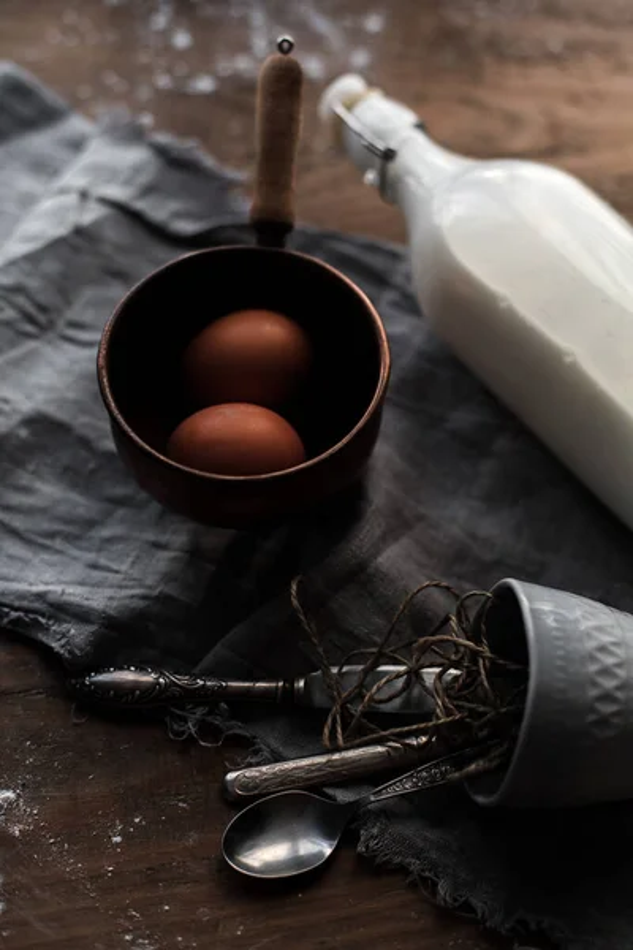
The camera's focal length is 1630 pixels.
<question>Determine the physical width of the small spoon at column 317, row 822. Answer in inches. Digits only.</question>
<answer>1.0</answer>
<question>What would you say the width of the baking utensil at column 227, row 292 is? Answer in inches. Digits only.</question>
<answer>4.9</answer>
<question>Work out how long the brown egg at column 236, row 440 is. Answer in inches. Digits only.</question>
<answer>2.2</answer>
